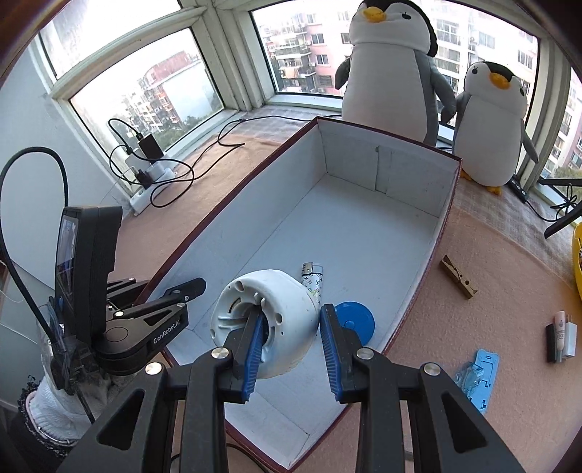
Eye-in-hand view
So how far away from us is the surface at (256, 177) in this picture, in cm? The surface at (256, 177) sits about 22.2cm away.
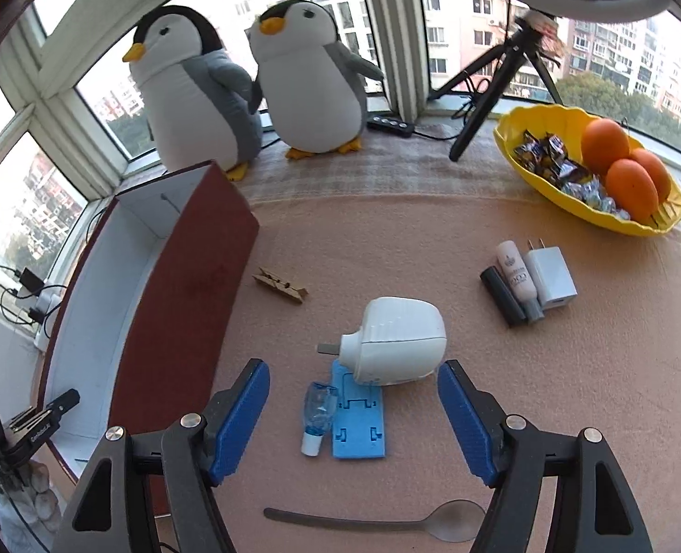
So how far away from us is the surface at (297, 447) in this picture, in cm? The surface at (297, 447) sits about 18.9cm away.
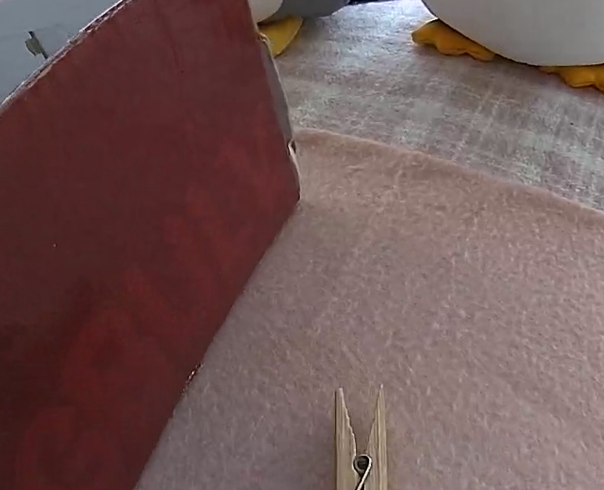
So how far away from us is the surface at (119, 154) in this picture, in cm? The surface at (119, 154) sits about 10.4cm away.
